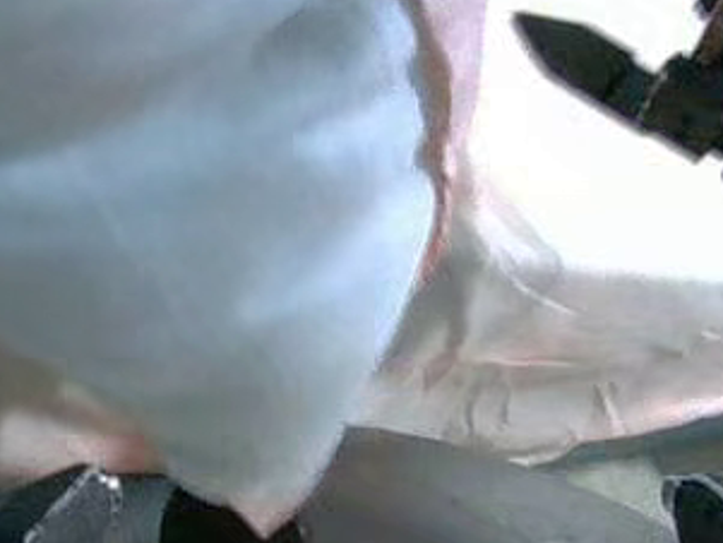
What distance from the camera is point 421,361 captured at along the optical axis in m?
0.45

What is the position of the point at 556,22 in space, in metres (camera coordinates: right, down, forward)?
(0.066, -0.085, 0.346)

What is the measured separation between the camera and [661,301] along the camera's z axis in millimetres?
572

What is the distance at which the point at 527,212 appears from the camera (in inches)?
16.49

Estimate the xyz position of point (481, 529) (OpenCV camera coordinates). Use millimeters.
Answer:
(39, 85, 323)

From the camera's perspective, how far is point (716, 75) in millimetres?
326

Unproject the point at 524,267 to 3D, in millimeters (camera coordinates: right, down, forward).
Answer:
(70, -1, 428)

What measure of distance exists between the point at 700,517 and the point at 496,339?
1.244 ft

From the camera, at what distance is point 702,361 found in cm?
71.2

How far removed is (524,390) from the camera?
0.57 meters

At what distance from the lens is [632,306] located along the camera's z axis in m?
0.56

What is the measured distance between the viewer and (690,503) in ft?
0.36

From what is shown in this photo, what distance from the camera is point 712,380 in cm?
76.5
